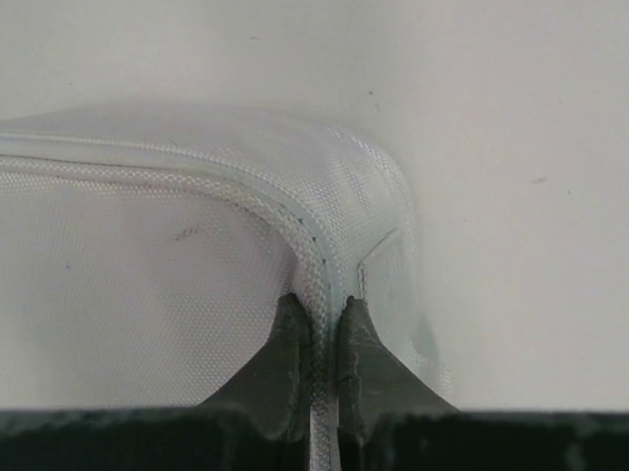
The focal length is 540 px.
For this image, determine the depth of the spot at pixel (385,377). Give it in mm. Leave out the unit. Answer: 88
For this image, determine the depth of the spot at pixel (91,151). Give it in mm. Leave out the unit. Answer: 153
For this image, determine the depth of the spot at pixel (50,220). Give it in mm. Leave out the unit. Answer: 168
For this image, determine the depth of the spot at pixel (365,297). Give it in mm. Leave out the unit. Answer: 147
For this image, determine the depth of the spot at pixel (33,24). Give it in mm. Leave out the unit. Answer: 259
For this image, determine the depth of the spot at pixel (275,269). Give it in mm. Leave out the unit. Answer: 137
